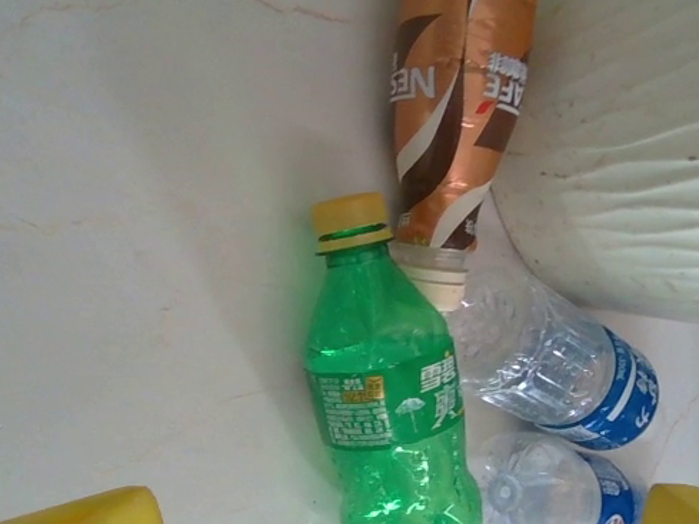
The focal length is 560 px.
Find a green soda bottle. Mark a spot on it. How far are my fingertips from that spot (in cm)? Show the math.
Where the fingertips would meet: at (400, 515), depth ≈ 9.4 cm
Green soda bottle: at (382, 367), depth ≈ 20.8 cm
Forward = object depth − fingertip depth = 20.8 − 9.4 = 11.4 cm
Right of the fingertips ≈ -0.5 cm
Down from the fingertips ≈ -1.2 cm
Total distance = √(forward² + right² + down²) = √(11.4² + (-0.5)² + (-1.2)²) = 11.5 cm
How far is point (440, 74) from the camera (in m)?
0.227
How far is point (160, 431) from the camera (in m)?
0.214
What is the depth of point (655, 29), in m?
0.212
